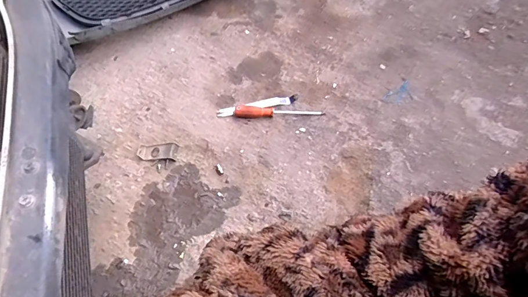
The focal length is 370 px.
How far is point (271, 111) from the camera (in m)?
1.042
